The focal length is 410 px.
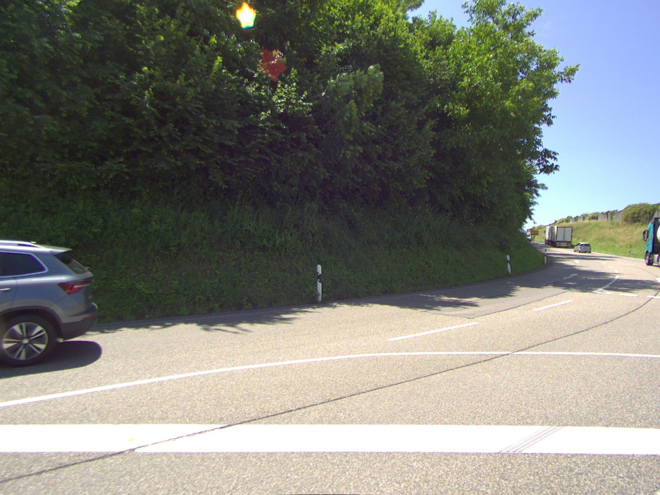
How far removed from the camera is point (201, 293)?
34.5 ft

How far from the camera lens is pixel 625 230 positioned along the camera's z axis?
64.2 m

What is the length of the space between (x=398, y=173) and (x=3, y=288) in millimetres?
15495

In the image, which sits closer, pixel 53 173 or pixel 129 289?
pixel 129 289

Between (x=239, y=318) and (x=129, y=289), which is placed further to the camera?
(x=239, y=318)

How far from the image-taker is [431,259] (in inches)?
712

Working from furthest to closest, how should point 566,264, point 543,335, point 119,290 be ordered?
point 566,264, point 543,335, point 119,290

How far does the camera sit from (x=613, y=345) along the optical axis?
6.57m

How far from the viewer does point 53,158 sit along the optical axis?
33.6ft

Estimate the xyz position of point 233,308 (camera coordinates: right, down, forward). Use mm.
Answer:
(-2405, 1468, 10083)

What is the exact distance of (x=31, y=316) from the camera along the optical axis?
5344mm

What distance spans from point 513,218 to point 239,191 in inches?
1451

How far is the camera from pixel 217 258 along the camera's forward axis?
11.7 m

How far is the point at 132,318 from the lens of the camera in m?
6.16

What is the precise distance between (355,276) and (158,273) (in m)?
6.43

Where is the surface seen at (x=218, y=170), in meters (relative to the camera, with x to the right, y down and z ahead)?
(-3.48, -2.30, 12.58)

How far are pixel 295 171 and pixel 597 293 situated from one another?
10879 mm

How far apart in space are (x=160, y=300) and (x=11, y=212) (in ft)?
12.6

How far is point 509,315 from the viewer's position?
30.1 feet

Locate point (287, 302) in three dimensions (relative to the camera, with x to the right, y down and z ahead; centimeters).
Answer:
(-115, 145, 1095)

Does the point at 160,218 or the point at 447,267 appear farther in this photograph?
the point at 447,267

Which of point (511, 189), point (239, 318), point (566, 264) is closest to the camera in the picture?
point (239, 318)

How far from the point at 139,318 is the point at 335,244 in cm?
914
